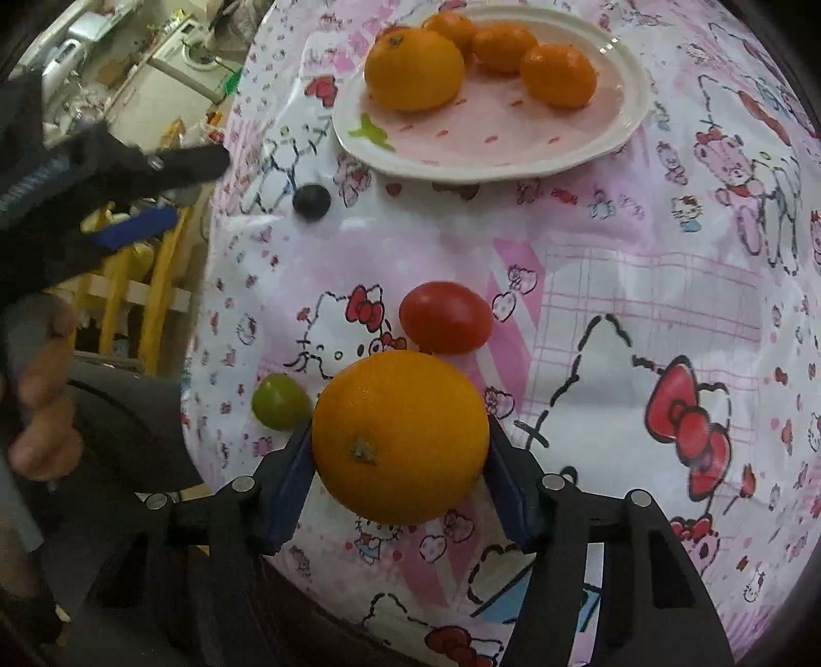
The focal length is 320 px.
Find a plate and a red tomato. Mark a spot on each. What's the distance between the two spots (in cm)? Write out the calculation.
Plate: at (494, 133), depth ≈ 14.5 cm
Red tomato: at (446, 318), depth ≈ 12.2 cm
Difference in the image plane ≈ 11.5 cm
Depth difference = 14.5 - 12.2 = 2.3 cm
Straight-line distance = √(difference in the image plane² + depth difference²) = √(11.5² + 2.3²) = 11.7 cm
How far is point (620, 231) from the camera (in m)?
0.107
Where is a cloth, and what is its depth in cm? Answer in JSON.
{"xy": [651, 281], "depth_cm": 9.7}
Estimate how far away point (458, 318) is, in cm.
12.1
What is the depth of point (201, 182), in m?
0.100
